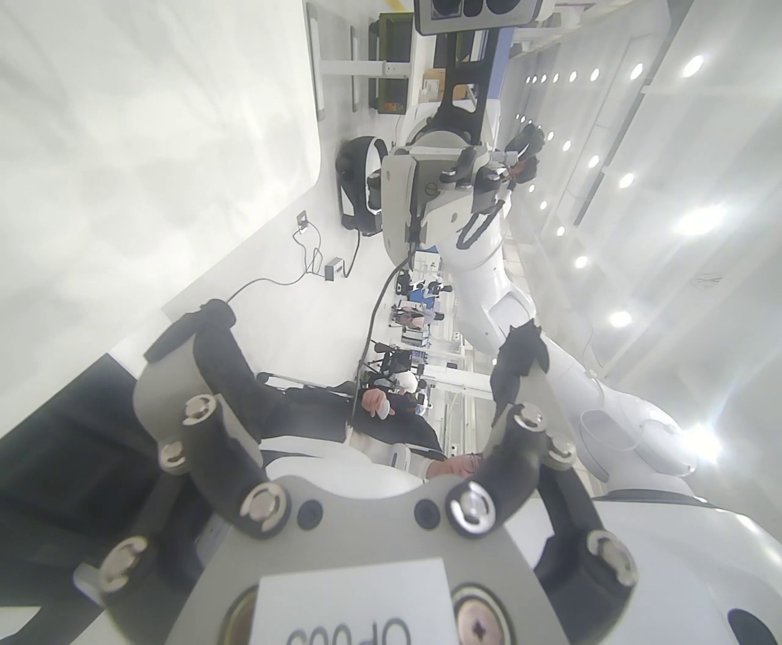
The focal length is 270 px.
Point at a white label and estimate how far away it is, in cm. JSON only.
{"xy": [400, 603], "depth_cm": 4.6}
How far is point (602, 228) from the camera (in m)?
4.52
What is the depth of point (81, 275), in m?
0.18
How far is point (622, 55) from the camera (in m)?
4.34
